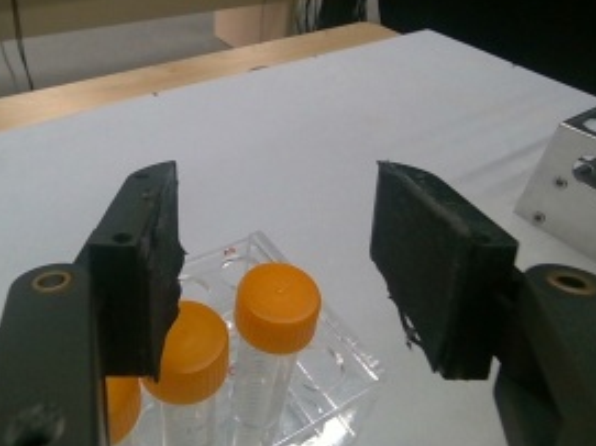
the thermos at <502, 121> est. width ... Not in this picture.
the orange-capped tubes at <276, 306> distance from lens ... 0.114 m.
